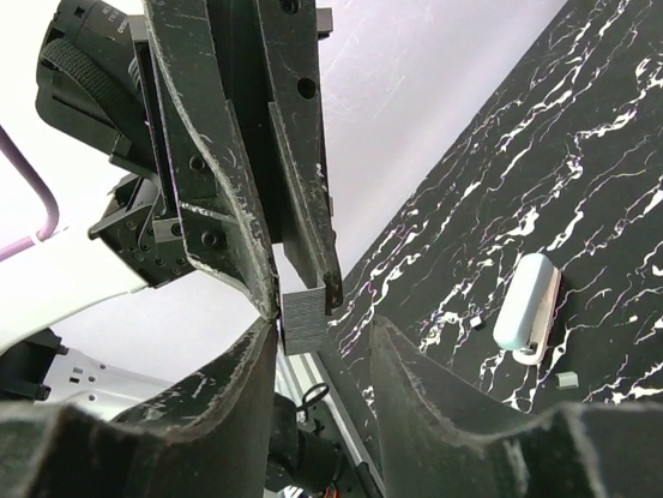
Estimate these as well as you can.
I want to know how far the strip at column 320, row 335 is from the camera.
It's roughly 0.134 meters from the lens.
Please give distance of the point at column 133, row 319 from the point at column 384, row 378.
Around 0.744 meters.
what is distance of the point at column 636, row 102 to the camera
0.520 meters or so.
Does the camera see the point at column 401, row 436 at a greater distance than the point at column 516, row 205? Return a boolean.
false
